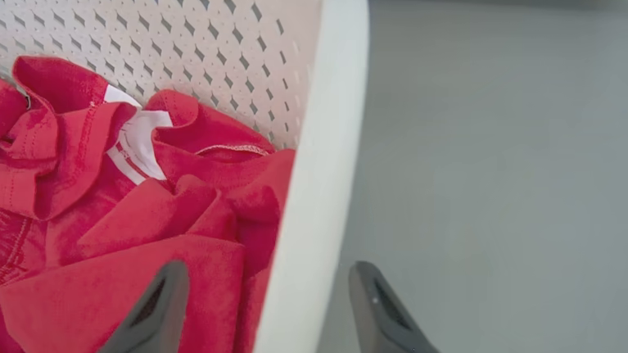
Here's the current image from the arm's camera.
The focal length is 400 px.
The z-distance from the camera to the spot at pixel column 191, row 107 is 8.1 inches.
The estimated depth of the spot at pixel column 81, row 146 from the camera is 7.9 inches.
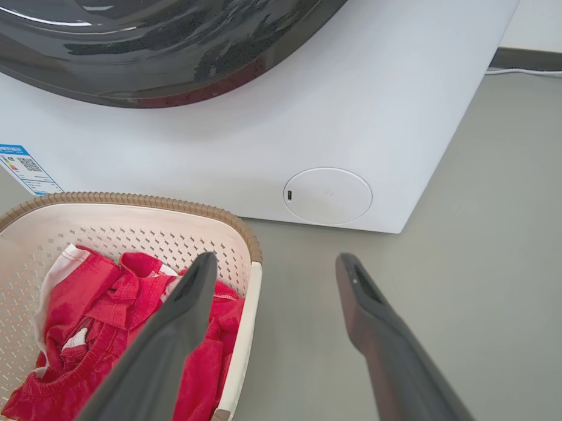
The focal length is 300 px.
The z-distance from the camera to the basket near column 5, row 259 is 11.7 inches.
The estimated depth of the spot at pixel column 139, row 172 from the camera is 13.8 inches.
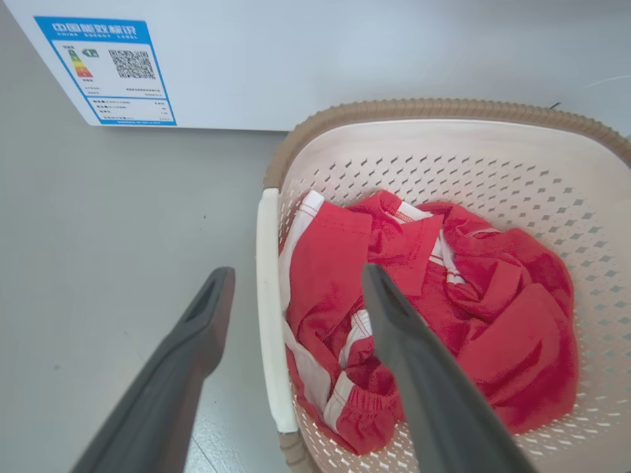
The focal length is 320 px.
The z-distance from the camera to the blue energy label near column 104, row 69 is 9.5 inches.
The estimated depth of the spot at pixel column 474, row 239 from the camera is 12.0 inches.
